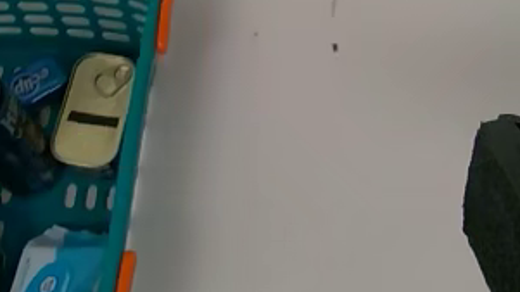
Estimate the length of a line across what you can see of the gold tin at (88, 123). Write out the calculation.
True span ≈ 9.9 cm
Edge pixels: (81, 166), (102, 54)
Span in pixels = √((102 − 81)² + (166 − 54)²) = 114 px
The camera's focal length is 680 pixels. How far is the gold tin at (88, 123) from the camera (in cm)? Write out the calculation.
Depth = focal length × true span / span in pixels = 680 × 9.9 / 114 = 59.1 cm
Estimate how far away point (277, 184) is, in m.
0.445
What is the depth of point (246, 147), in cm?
45.6
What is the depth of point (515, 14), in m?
0.502
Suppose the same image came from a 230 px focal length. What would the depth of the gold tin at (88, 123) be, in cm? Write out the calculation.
Depth = focal length × true span / span in pixels = 230 × 9.9 / 114 = 20.0 cm
